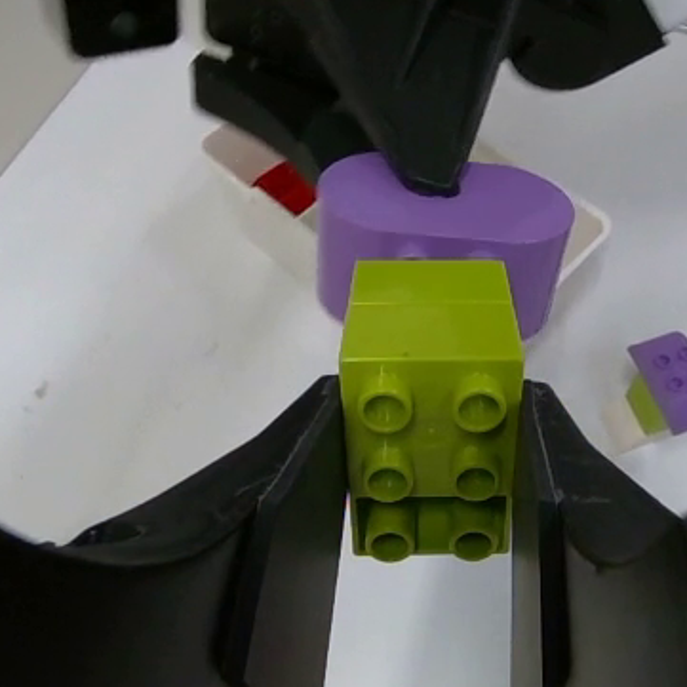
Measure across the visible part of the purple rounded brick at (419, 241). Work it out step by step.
Physical size ≈ 5.8 cm
Endpoints: (319, 231), (561, 256)
Size in pixels = √((561 - 319)² + (256 - 231)²) = 243 px
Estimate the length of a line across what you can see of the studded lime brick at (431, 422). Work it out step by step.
Physical size ≈ 5.7 cm
Endpoints: (431, 261), (431, 550)
Size in pixels = 550 - 261 = 289 px
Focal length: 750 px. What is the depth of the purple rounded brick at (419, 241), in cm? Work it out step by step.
Distance = focal length × physical size / size in pixels = 750 × 5.8 / 243 = 17.9 cm
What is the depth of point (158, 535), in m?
0.075
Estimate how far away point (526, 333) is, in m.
0.174
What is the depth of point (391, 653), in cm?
43.8
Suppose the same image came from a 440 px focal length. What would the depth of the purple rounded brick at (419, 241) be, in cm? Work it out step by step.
Distance = focal length × physical size / size in pixels = 440 × 5.8 / 243 = 10.5 cm
